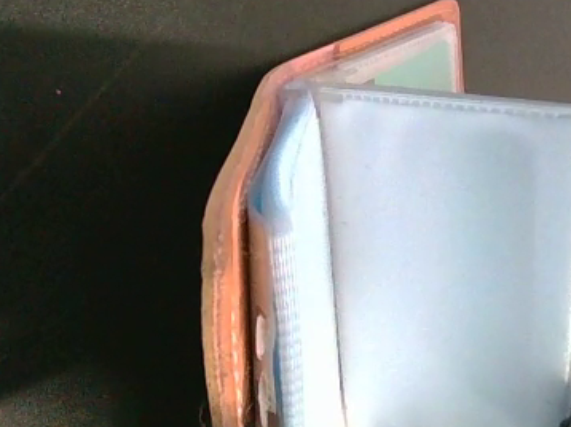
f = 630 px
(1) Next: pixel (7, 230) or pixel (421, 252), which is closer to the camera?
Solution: pixel (7, 230)
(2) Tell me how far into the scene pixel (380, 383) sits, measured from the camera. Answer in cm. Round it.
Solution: 15 centimeters
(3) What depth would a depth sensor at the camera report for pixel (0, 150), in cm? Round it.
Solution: 9 centimeters
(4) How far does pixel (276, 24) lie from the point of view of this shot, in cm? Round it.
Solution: 14 centimeters
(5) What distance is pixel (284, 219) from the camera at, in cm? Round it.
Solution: 10 centimeters
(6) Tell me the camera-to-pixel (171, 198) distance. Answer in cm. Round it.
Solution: 12 centimeters
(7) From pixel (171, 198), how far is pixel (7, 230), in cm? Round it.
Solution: 3 centimeters
